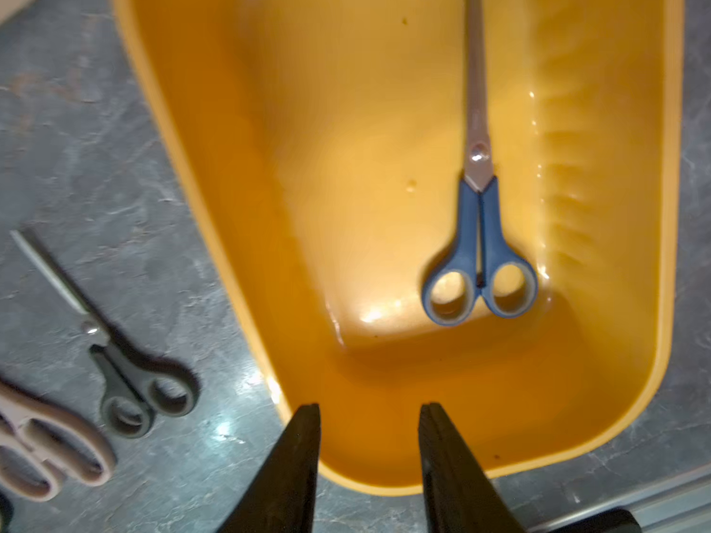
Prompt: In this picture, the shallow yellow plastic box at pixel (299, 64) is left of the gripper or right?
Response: left

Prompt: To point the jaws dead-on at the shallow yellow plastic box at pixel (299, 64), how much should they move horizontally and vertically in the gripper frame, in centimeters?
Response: 3.4 cm to the left; 9.1 cm up

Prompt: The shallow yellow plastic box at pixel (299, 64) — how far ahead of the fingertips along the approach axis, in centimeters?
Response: about 11.6 cm

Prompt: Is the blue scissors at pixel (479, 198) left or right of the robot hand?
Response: right

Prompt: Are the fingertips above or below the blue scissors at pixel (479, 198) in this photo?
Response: below

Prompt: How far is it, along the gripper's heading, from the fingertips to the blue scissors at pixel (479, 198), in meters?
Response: about 0.105 m

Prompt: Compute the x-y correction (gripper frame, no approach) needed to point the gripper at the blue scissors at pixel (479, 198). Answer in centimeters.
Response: 6.2 cm to the right; 3.0 cm up

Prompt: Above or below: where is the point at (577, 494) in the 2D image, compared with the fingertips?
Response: below

